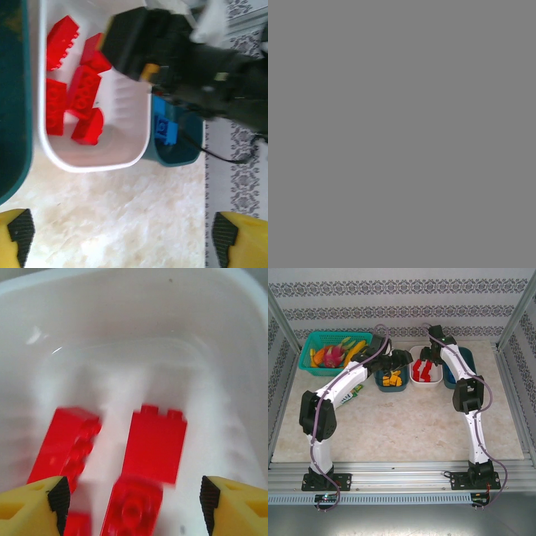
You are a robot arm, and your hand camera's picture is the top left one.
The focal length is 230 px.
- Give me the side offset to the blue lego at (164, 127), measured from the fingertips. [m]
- I'd say 0.074 meters to the right.
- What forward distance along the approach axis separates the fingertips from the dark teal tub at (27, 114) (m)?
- I'd say 0.117 meters.
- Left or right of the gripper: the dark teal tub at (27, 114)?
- Looks like left.
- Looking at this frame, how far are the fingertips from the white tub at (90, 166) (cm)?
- It measures 16.6 centimeters.
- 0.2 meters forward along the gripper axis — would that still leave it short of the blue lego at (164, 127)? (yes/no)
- yes
